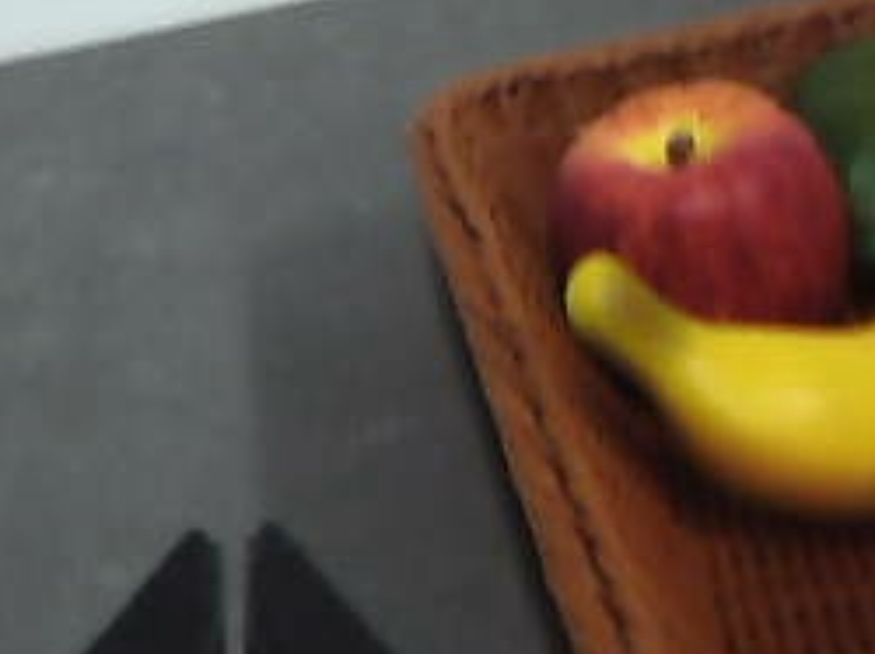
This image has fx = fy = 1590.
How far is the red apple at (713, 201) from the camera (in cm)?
35.6
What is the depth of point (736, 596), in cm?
33.0
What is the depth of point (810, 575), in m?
0.33
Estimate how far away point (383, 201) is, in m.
0.55
